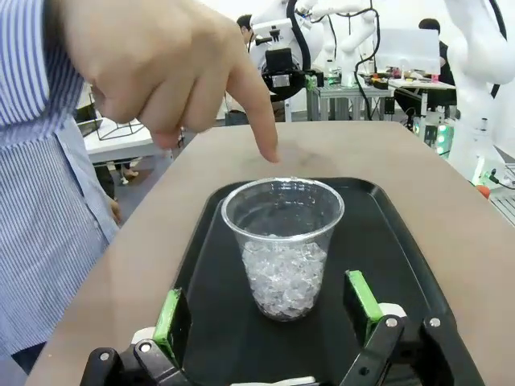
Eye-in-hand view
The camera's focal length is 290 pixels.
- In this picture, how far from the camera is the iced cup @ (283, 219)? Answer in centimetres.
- 26.0 centimetres.
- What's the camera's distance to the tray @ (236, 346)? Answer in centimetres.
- 23.4 centimetres.
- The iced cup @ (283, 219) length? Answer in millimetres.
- 113 millimetres.
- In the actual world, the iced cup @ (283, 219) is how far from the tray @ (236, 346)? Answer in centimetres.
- 12.1 centimetres.
